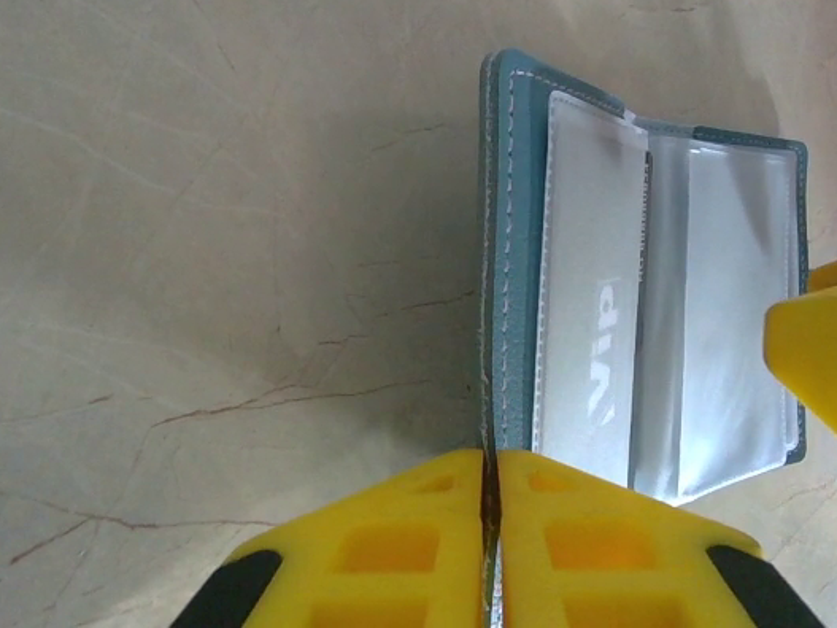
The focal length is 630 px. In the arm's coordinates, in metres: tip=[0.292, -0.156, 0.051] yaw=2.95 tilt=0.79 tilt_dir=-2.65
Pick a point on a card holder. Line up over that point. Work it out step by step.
Card holder: pixel (518, 263)
Where the gripper would land: (381, 435)
Offset right in the picture ≈ 0.012 m
Offset up in the picture ≈ 0.033 m
Picture right, in the arm's axes = (cos(yaw), sin(yaw)) = (cos(2.95), sin(2.95)) = (-0.982, 0.190)
Picture up, in the arm's axes = (-sin(yaw), cos(yaw)) = (-0.190, -0.982)
Move = offset right * picture right + offset up * picture up = 0.012 * (-0.982, 0.190) + 0.033 * (-0.190, -0.982) = (-0.018, -0.030) m
Goal = tip + move = (0.292, -0.156) + (-0.018, -0.030) = (0.274, -0.186) m
Distance to move = sqrt((-0.018)^2 + (-0.030)^2) = 0.035 m
Lined up before moving (within 0.02 m)? 0.035 >= 0.02, so no
